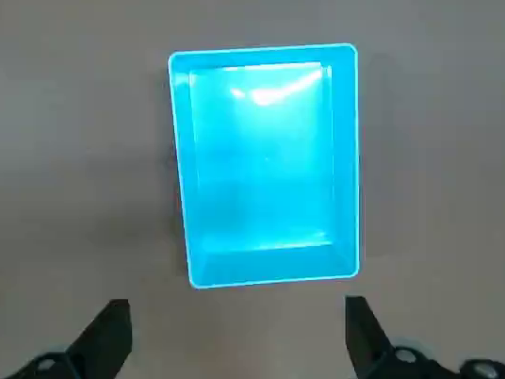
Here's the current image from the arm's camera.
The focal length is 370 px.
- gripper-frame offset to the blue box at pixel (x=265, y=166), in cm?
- Right 1.3 centimeters, then up 1.4 centimeters, then forward 43.0 centimeters
